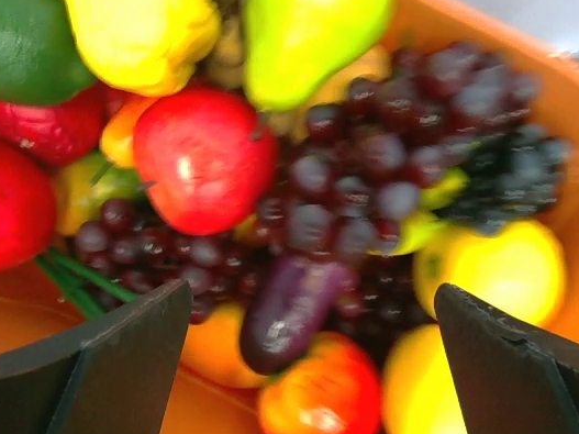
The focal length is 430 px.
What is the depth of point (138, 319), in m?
0.10
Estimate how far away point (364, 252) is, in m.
0.20
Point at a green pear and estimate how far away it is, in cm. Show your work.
Position in the image: (311, 19)
Edge pixels: (246, 40), (378, 40)
Size in the image = 378 - 246 = 132 px
Actual size ≈ 6.4 cm
Distance from the camera = focal length * actual size / size in the image = 430 * 6.4 / 132 = 20.8 cm
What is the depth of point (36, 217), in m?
0.24
